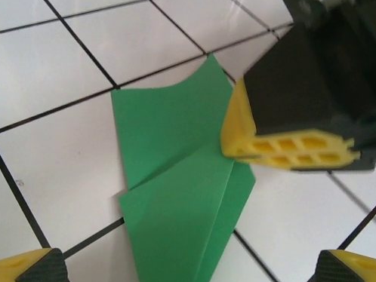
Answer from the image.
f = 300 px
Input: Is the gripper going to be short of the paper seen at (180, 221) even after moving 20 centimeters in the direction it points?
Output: no
